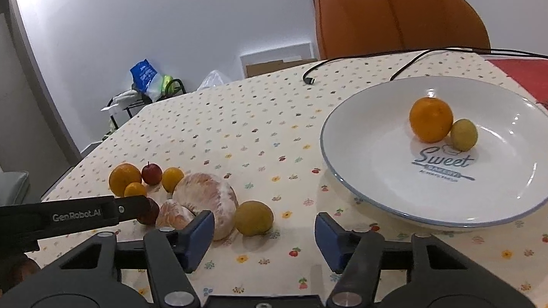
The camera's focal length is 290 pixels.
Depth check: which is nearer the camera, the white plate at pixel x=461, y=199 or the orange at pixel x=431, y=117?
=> The white plate.
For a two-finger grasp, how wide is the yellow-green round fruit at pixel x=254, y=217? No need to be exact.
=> Around 3 centimeters.
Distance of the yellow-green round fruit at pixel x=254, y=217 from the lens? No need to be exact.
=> Around 20 centimeters.
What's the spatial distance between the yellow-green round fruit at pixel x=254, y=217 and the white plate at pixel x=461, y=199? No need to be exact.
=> Around 15 centimeters.
